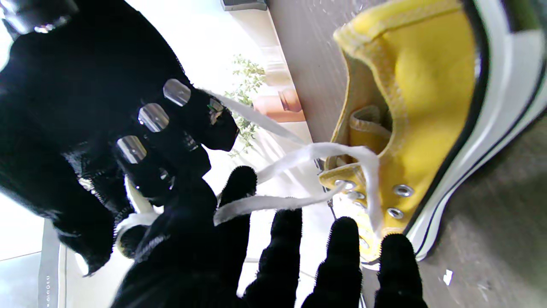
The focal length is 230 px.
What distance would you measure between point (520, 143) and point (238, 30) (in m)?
0.668

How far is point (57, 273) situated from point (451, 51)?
60.4 centimetres

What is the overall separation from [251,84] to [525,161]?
542 mm

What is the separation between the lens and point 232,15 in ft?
2.102

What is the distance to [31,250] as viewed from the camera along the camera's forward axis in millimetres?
431

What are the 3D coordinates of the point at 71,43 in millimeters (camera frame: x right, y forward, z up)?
(-82, 97, 52)

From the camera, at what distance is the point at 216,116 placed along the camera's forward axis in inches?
4.76

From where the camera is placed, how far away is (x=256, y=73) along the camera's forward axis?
58.8 cm

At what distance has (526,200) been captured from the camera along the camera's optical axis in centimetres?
8.8

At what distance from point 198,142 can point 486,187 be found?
0.136 meters

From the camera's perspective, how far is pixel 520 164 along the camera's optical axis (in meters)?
0.087

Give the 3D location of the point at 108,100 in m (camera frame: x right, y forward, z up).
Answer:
(-0.070, 0.103, 0.029)

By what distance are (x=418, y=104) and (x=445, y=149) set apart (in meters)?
0.022

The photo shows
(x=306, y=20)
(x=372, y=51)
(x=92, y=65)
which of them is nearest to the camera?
(x=372, y=51)

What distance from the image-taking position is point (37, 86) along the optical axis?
0.095 meters

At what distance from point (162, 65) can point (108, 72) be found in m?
0.023

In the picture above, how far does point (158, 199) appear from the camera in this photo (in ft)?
0.380

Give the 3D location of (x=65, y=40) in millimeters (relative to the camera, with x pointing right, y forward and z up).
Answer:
(-84, 97, 53)

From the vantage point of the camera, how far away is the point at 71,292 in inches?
16.41

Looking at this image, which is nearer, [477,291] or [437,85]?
[437,85]

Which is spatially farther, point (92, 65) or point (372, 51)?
point (92, 65)

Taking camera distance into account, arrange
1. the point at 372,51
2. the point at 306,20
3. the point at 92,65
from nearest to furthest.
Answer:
the point at 372,51
the point at 92,65
the point at 306,20

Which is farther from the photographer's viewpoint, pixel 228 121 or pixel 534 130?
pixel 228 121
